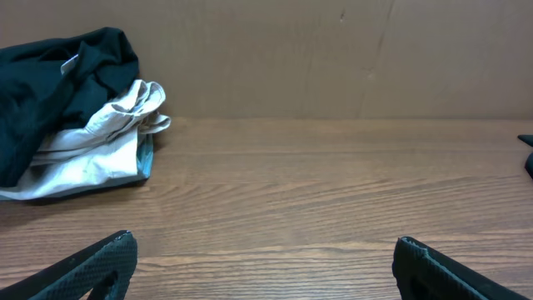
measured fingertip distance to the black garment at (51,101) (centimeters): 31.1
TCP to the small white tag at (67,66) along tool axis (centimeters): 26.8
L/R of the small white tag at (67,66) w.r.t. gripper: left
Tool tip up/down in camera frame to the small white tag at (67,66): up
